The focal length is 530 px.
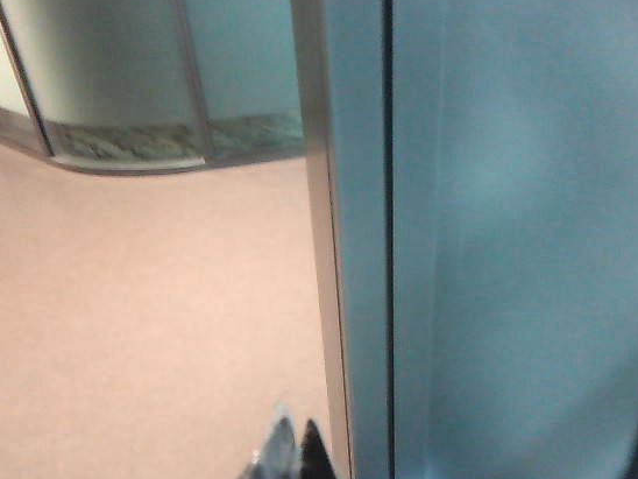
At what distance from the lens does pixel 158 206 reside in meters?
2.113

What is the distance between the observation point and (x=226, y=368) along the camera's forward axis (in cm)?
139.2

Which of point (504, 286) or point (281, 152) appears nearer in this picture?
point (504, 286)

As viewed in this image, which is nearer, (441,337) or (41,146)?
(441,337)

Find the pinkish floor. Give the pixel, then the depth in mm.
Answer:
(139, 335), 1515 mm

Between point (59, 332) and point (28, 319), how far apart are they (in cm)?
13.3

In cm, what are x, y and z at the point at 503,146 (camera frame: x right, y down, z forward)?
(8.6, -4.3, 24.1)

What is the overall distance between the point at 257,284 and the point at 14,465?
756 millimetres

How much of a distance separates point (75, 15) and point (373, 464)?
2205 millimetres

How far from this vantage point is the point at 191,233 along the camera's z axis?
1942 mm

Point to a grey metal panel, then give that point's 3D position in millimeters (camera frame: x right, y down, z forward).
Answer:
(522, 241), at (107, 1, 275)

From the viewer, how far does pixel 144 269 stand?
177.0 centimetres

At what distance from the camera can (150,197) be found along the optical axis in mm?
2182

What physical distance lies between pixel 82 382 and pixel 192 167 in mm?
1214

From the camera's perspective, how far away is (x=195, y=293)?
5.435 ft

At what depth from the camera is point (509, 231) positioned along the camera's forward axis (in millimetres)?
269

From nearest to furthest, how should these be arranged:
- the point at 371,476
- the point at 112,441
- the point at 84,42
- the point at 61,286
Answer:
1. the point at 371,476
2. the point at 112,441
3. the point at 61,286
4. the point at 84,42

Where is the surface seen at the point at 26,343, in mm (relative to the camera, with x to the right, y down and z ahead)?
(-808, 286, 1518)

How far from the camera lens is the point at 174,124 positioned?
231.8 centimetres
